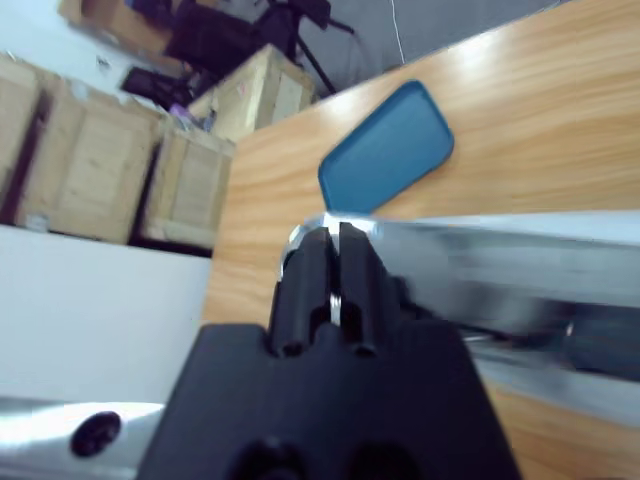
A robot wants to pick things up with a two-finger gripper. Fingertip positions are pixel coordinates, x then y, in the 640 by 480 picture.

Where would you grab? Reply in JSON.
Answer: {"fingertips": [[315, 183], [332, 168]]}

